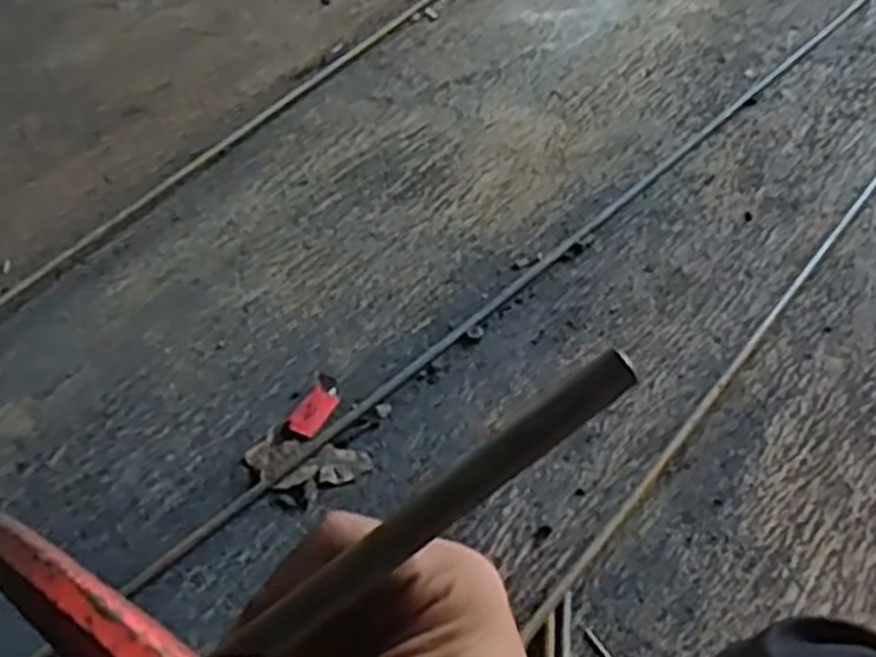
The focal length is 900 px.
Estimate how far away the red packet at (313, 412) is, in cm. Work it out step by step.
Opposite edges: (334, 389), (298, 435)
Real size ≈ 7.0 cm
Size in pixels = sqrt((334 - 298)^2 + (435 - 389)^2) = 58 px
Distance from the camera = focal length * real size / size in pixels = 900 * 7.0 / 58 = 108.6 cm
